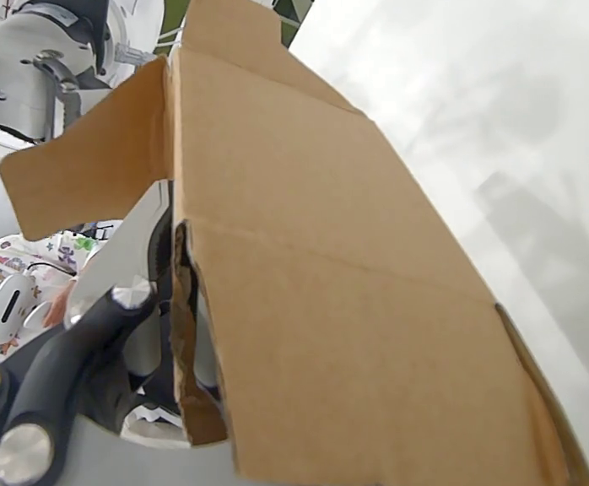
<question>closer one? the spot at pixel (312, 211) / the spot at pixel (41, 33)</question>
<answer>the spot at pixel (312, 211)</answer>
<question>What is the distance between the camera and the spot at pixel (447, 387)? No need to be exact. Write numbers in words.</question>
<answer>eight centimetres</answer>
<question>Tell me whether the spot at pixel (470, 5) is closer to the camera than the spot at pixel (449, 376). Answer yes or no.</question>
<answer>no</answer>
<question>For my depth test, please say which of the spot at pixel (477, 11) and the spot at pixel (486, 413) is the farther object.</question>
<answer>the spot at pixel (477, 11)</answer>
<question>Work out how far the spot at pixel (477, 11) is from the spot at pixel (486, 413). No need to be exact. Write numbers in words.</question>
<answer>twenty-seven centimetres</answer>
